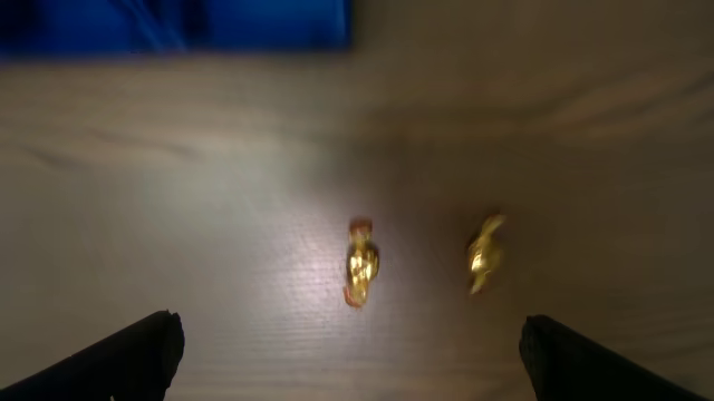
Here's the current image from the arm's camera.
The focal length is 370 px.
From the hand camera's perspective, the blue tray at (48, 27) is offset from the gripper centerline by 2.5in up.
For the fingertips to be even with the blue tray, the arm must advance 6.9in.
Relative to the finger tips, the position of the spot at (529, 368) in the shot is lower.
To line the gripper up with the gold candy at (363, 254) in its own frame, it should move 0.1in to the right and 3.1in down.
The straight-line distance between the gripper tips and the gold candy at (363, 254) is 6.3in.
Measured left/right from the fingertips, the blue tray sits 7.7in to the left.
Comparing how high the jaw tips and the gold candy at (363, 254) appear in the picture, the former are lower.
